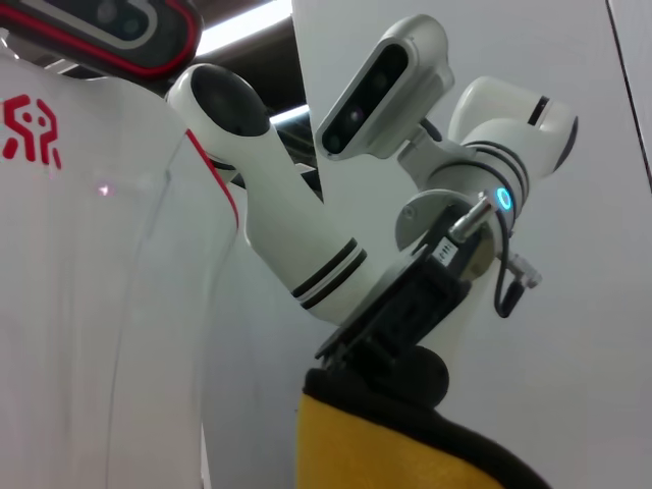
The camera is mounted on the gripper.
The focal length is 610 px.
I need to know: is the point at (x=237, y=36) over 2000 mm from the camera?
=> yes
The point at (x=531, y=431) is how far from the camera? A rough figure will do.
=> approximately 750 mm
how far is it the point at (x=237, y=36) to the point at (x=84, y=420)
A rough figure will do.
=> approximately 3357 mm
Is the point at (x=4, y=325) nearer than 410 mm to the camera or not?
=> yes
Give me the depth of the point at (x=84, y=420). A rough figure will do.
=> approximately 259 mm
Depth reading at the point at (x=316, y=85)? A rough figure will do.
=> approximately 851 mm
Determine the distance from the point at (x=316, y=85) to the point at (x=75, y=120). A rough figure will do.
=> approximately 600 mm
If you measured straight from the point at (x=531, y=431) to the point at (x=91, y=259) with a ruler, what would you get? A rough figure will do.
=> approximately 627 mm
